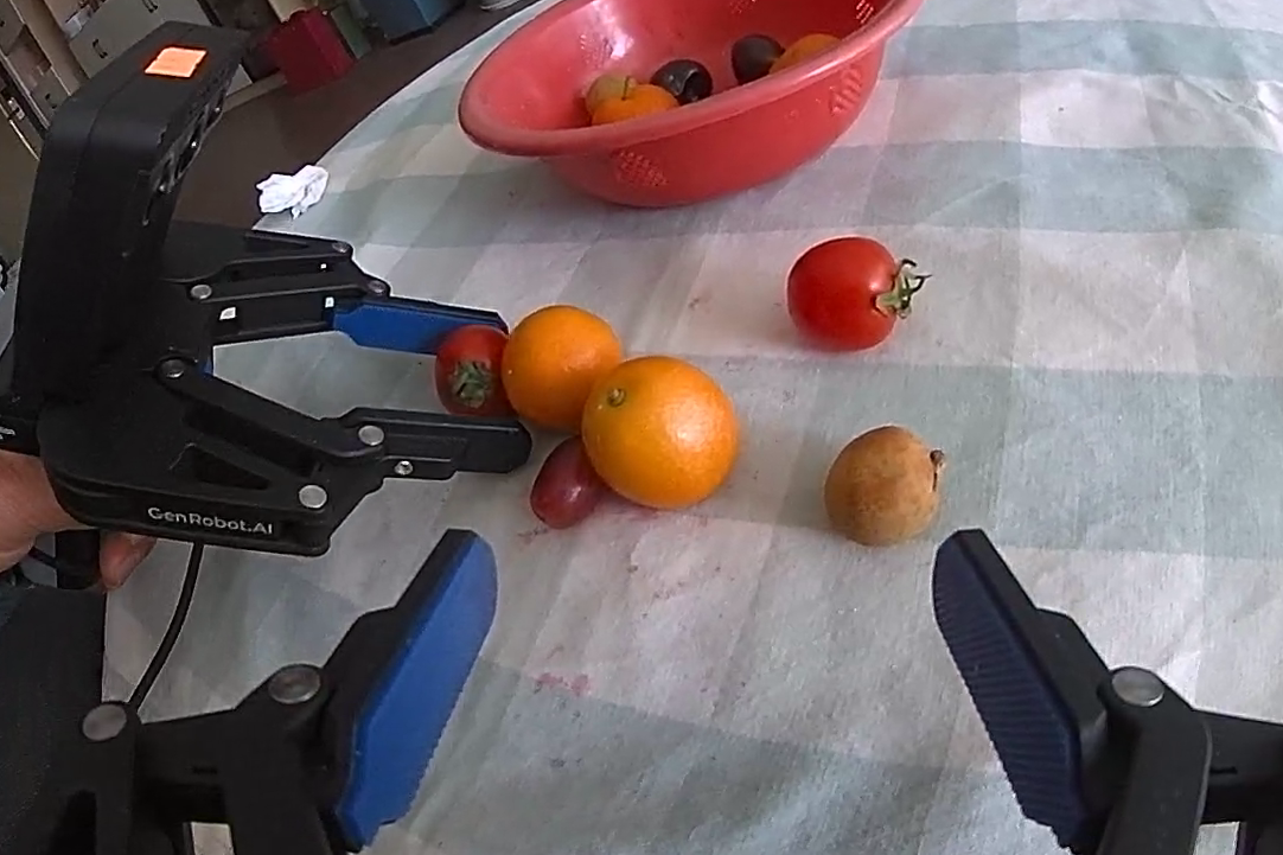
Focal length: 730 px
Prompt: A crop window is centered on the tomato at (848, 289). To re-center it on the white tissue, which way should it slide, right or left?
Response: Left.

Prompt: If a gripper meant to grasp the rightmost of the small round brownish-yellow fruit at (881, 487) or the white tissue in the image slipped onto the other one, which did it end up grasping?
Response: The white tissue.

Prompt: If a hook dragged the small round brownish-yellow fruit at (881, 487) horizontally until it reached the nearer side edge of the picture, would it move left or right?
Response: Right.

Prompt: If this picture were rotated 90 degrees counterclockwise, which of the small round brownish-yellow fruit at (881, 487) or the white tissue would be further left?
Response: The white tissue.

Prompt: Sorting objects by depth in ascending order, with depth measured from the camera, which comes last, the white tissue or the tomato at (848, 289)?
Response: The white tissue.

